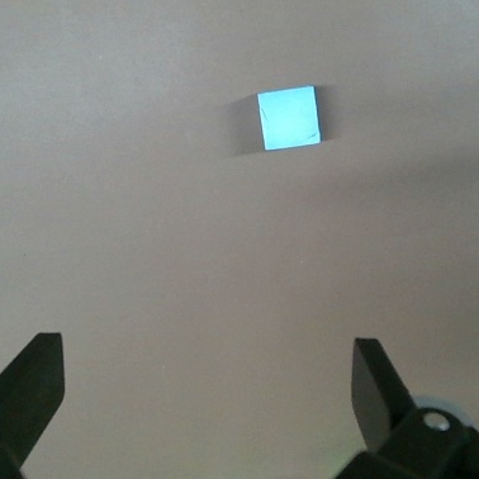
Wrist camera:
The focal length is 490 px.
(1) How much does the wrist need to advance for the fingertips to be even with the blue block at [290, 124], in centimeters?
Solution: ~40.5 centimeters
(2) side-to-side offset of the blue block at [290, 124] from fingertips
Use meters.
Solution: Right: 0.068 meters
